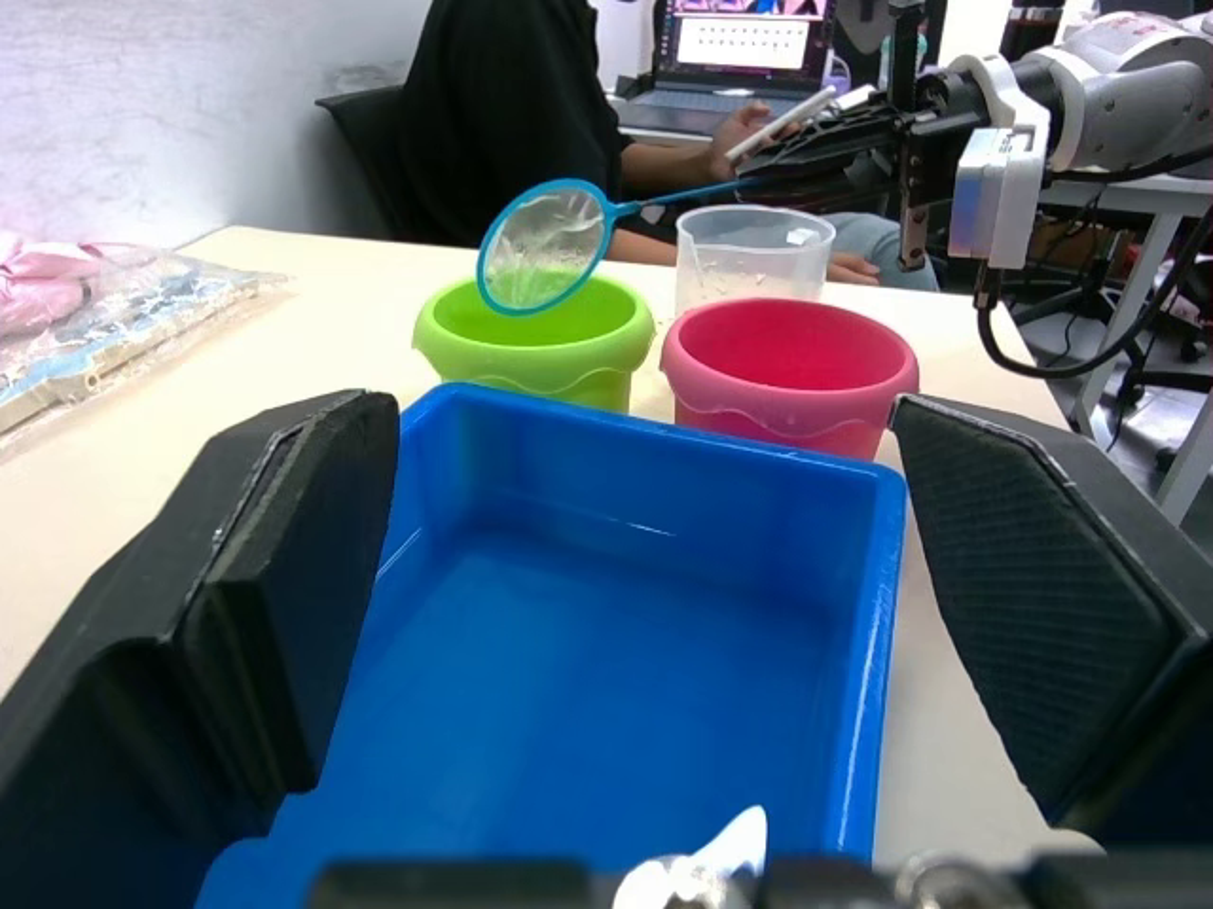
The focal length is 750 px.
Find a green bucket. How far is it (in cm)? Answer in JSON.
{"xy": [575, 351], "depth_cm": 32.6}
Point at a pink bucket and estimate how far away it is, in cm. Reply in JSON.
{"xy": [798, 374], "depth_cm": 36.4}
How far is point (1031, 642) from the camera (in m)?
0.069
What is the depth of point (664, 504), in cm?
30.1
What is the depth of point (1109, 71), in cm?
31.0
